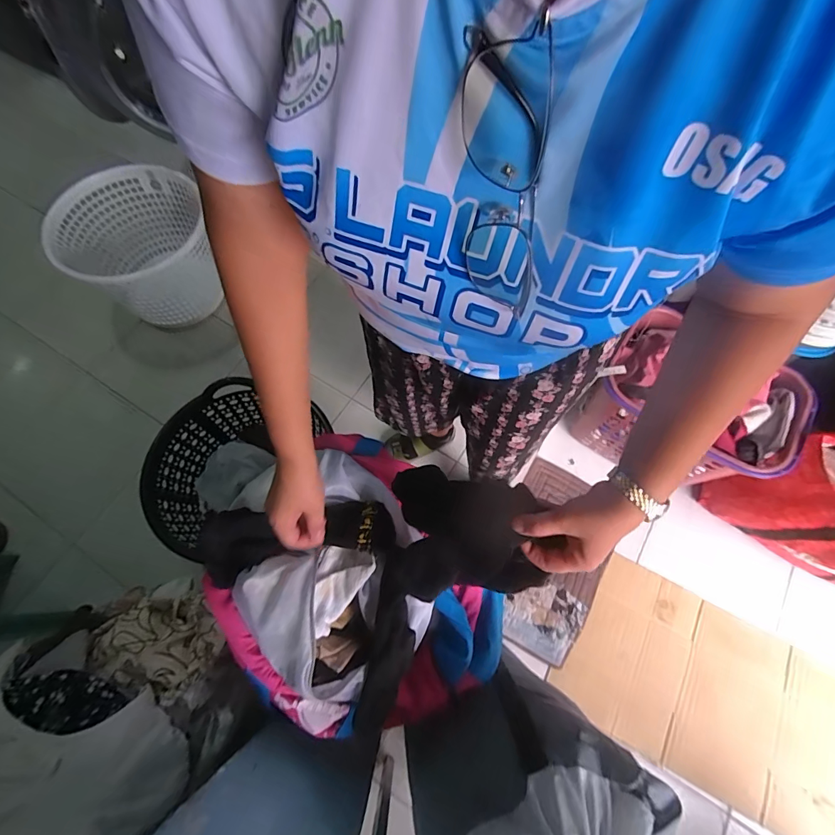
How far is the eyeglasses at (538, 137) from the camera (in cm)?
21.3
